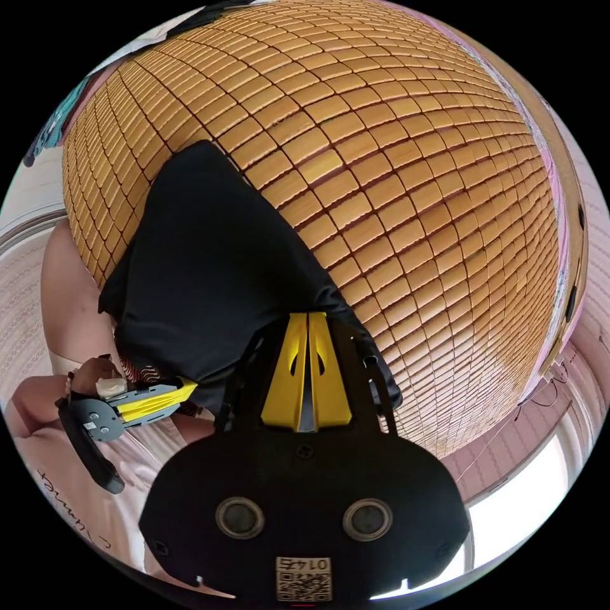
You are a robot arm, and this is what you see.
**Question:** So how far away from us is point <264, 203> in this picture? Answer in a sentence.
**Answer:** Relative to the camera, point <264, 203> sits at a depth of 13.1 cm.

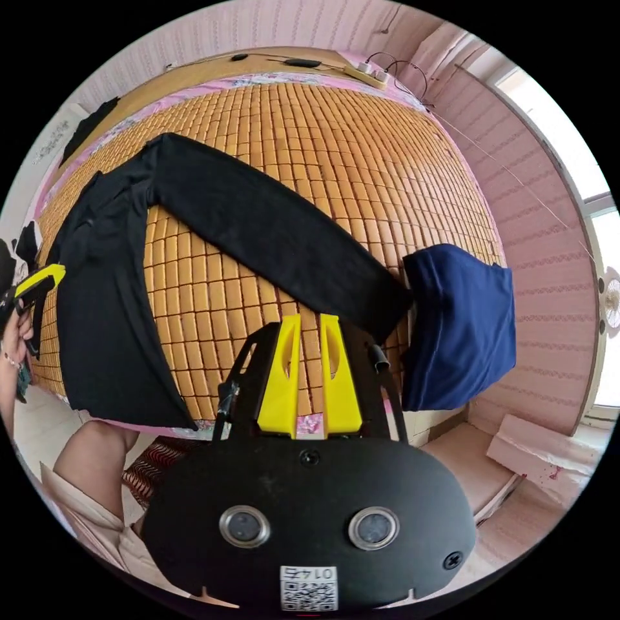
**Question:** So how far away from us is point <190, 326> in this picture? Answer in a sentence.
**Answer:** Relative to the camera, point <190, 326> sits at a depth of 20.7 cm.

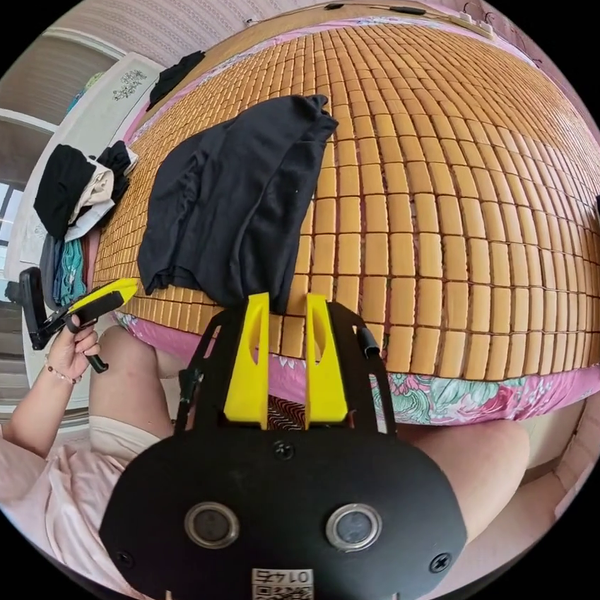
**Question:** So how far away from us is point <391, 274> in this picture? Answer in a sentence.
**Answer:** Relative to the camera, point <391, 274> sits at a depth of 15.1 cm.

